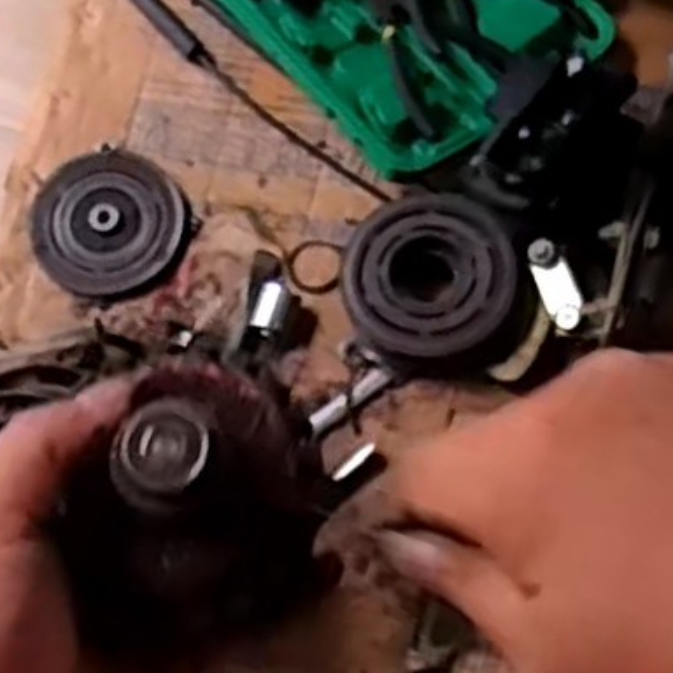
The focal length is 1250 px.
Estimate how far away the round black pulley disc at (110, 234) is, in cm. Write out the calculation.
Edge pixels: (28, 224), (192, 224)
Real size ≈ 11.3 cm
Apparent size = 192 - 28 = 164 px
Distance = focal length · real size / apparent size = 1250 · 11.3 / 164 = 86.1 cm
